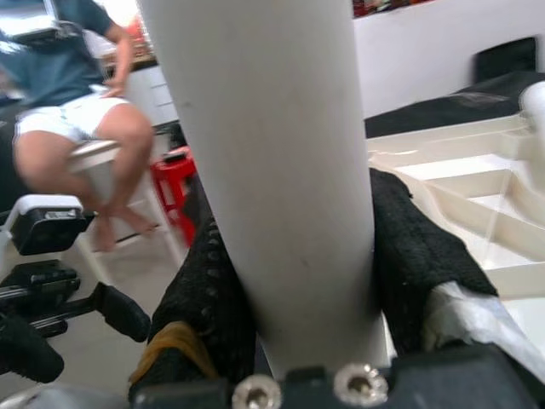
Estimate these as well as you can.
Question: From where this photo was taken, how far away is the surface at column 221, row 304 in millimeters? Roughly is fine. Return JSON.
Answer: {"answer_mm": 63}

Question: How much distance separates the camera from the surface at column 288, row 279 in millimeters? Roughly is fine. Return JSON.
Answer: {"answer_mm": 64}

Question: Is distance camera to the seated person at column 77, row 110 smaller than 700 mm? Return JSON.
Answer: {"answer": false}

